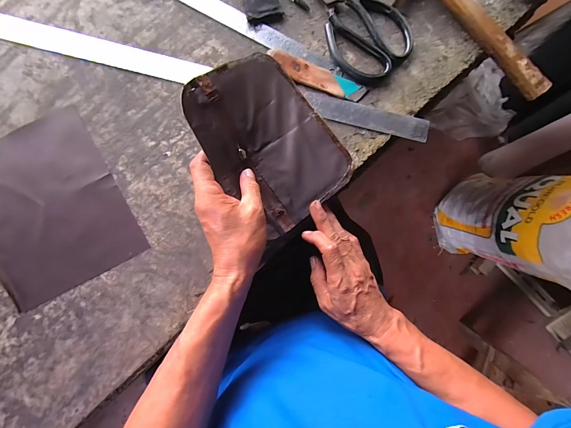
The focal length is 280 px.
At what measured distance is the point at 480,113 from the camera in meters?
1.25

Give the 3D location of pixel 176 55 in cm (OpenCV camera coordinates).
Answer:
(-13.5, -19.7, 35.2)

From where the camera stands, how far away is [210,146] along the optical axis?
281 mm

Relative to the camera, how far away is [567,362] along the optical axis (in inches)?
50.06

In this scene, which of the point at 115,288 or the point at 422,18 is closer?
the point at 115,288

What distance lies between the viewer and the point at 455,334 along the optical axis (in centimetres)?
120.8

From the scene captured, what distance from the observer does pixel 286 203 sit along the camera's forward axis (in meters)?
0.34

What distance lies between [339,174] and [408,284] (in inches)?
38.42

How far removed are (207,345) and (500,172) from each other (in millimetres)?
1380

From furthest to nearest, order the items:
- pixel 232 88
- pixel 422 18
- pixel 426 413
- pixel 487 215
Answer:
pixel 487 215 > pixel 422 18 > pixel 232 88 > pixel 426 413

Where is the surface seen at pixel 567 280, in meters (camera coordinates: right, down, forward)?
(0.704, 0.166, 0.713)

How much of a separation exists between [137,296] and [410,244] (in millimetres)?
1061

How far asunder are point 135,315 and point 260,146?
24.4cm

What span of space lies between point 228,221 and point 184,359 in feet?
0.43

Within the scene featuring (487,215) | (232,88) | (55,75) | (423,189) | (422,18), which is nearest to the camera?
(232,88)

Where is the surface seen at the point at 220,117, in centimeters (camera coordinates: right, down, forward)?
(-6.7, -9.9, 29.3)

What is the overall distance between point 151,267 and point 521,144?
138.2 cm

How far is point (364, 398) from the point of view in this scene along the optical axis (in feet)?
0.86

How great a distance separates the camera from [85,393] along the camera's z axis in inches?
12.75

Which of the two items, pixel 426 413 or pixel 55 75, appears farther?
pixel 55 75

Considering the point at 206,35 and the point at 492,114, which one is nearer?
the point at 206,35

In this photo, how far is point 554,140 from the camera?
104.2 centimetres

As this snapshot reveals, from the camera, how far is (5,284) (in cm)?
32.2
